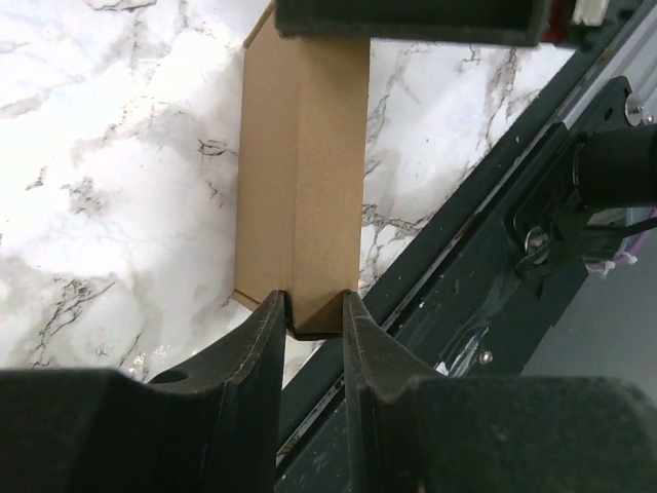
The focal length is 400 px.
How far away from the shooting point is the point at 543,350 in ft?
1.115

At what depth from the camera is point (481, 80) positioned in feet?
0.937

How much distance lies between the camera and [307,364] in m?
0.238

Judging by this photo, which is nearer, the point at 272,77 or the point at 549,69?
the point at 272,77

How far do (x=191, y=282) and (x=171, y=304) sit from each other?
0.045 feet

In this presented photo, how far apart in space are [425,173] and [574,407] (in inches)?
9.76

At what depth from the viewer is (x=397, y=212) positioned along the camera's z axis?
10.18 inches

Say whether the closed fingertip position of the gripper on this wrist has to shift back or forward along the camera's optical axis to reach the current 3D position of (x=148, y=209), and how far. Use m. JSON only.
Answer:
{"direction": "forward", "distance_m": 0.039}

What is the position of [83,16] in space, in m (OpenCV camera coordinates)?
(-0.106, -0.100, 0.170)

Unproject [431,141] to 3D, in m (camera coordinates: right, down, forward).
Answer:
(0.067, -0.073, 0.268)

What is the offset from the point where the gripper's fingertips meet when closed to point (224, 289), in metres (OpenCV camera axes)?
(-0.049, 0.001, 0.060)

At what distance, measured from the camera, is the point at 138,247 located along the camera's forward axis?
188mm

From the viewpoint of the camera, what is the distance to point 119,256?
18.4cm

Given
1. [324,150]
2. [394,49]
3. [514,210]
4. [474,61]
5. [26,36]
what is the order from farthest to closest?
[514,210]
[474,61]
[394,49]
[26,36]
[324,150]

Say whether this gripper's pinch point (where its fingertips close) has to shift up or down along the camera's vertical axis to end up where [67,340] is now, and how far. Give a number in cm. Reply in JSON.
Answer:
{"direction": "down", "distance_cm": 2.1}

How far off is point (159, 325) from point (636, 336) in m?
0.459

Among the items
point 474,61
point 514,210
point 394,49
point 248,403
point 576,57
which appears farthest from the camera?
point 576,57

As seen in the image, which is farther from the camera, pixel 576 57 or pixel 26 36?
pixel 576 57

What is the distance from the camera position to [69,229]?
17.4 centimetres

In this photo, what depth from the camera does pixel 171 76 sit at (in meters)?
0.188

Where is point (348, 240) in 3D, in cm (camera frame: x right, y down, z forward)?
(0.6, -0.4, 14.5)

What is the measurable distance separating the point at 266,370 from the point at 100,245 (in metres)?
0.124

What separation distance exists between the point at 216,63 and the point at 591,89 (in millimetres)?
328

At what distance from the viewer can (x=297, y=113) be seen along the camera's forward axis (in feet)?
0.450

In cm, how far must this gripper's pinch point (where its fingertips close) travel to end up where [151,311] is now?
9.2

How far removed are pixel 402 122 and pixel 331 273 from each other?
15.1cm

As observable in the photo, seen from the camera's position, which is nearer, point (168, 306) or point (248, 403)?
point (248, 403)
